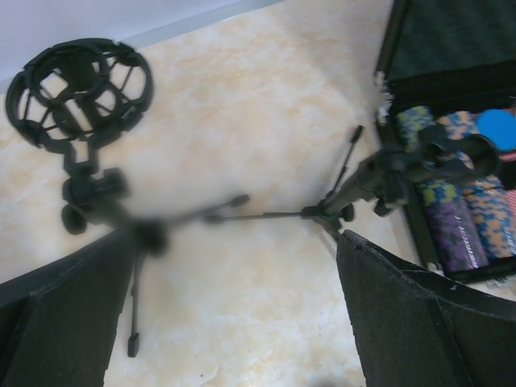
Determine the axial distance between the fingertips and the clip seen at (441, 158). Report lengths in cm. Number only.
6.7
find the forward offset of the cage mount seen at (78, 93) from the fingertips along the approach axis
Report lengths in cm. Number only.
10.1
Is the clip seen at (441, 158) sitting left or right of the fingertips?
right
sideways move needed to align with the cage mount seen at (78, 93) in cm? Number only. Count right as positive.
-9.4
